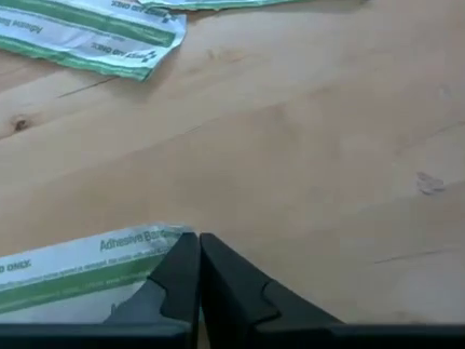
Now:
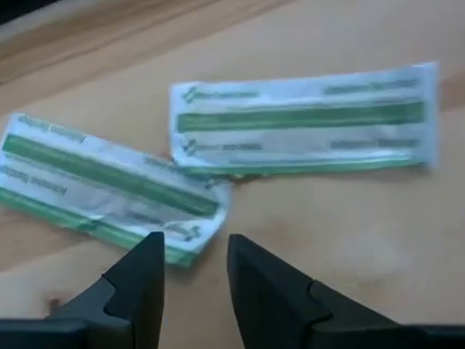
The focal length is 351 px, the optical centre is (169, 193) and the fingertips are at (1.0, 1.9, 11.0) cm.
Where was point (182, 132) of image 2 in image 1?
out of view
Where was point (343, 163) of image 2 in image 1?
out of view
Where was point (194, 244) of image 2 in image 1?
[149, 62]
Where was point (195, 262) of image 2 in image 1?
[150, 75]
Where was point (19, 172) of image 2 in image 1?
[3, 18]
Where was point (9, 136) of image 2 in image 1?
out of view
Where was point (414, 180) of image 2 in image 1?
[352, 11]
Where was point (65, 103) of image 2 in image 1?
out of view
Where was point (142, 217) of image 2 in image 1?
[106, 49]
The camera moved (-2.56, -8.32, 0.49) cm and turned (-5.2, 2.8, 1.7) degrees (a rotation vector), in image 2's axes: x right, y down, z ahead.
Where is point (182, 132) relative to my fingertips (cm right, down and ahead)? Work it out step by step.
In image 1: out of view, so can't triangulate
Depth: about 13.9 cm
Right of the camera = (x - centre x) * depth / focal length = (182 - 169) * 13.9 / 351 = 0.5 cm
Down from the camera = (y - centre y) * depth / focal length = (132 - 193) * 13.9 / 351 = -2.4 cm
From the fingertips = (right, down, depth) - fingertips = (0.5, -2.4, 13.9) - (1.0, 1.9, 11.0) = (-0.5, -4.3, 2.9) cm
Between the fingers? no
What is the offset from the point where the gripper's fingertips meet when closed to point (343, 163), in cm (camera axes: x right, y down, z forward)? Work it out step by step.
In image 1: out of view, so can't triangulate
Depth: about 13.0 cm
Right of the camera = (x - centre x) * depth / focal length = (343 - 169) * 13.0 / 351 = 6.4 cm
Down from the camera = (y - centre y) * depth / focal length = (163 - 193) * 13.0 / 351 = -1.1 cm
From the fingertips = (right, down, depth) - fingertips = (6.4, -1.1, 13.0) - (1.0, 1.9, 11.0) = (5.4, -3.0, 2.0) cm
Between the fingers? no
